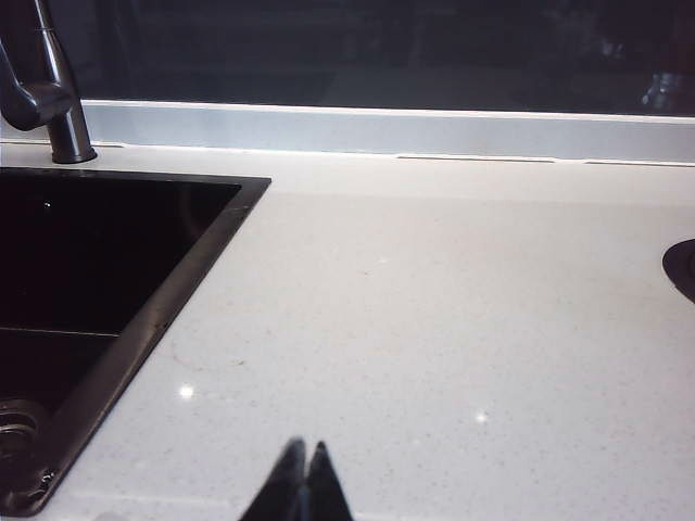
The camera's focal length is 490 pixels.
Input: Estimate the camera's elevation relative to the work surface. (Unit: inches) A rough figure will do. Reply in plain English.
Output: The lens's height over the work surface is 7 inches.
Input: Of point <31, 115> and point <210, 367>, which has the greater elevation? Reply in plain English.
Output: The one that's higher is point <31, 115>.
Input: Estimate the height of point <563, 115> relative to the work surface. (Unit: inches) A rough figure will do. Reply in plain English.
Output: Measured up from the work surface, point <563, 115> is at 2 inches.
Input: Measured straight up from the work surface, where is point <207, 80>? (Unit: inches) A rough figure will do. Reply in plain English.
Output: Point <207, 80> is 3 inches above the work surface.
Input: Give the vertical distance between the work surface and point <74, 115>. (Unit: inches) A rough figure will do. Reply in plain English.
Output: Point <74, 115> is 2 inches above the work surface.
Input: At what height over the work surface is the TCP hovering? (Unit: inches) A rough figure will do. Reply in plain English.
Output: The fingertips are 4 inches off the work surface.
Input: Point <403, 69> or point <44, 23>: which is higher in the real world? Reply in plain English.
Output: The one that's higher is point <44, 23>.
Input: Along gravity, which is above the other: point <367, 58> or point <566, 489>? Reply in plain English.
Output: The one that's higher is point <367, 58>.
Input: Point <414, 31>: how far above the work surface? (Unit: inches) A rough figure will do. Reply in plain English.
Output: Point <414, 31> is 6 inches above the work surface.
